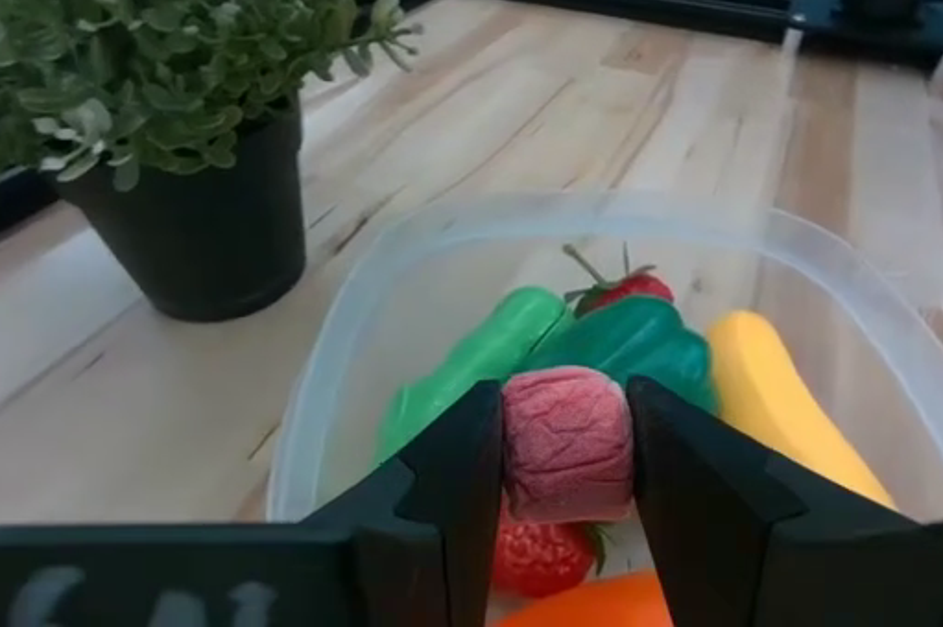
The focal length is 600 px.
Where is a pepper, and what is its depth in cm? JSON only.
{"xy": [526, 319], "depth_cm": 19.3}
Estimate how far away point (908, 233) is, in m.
0.291
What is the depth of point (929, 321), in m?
0.245
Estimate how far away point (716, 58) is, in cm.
46.1
